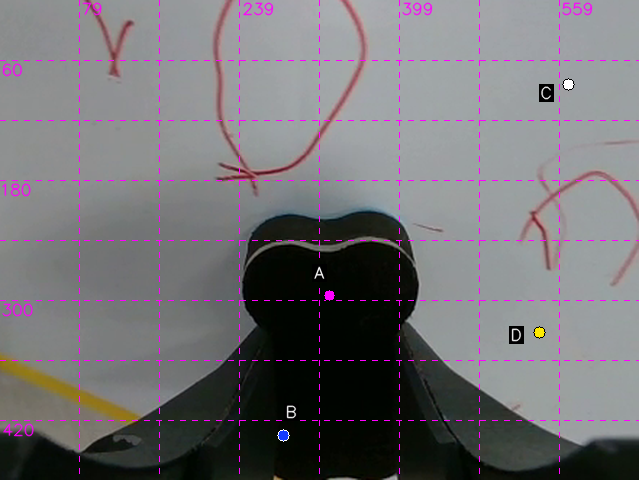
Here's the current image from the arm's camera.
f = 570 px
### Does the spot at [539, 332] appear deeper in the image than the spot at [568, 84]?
Yes

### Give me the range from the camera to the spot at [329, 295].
124 millimeters

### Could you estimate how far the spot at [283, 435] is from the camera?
138 millimeters

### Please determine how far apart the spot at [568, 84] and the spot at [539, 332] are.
60 millimeters

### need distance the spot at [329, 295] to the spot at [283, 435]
40 millimeters

